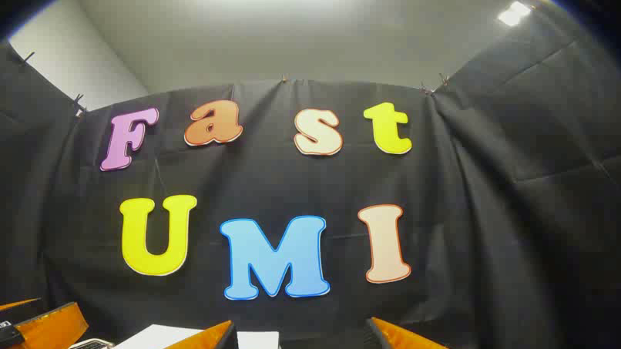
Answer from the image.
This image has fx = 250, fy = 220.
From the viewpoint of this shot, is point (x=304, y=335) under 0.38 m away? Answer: No
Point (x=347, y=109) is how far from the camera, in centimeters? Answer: I'd estimate 102.4 cm.
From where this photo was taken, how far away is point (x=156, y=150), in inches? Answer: Estimated at 31.9 in.
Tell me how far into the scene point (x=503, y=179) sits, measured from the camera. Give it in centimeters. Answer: 67.4 cm from the camera.
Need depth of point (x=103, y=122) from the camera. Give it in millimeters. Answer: I'd estimate 821 mm.
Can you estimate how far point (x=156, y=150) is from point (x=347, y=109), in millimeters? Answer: roughly 791 mm
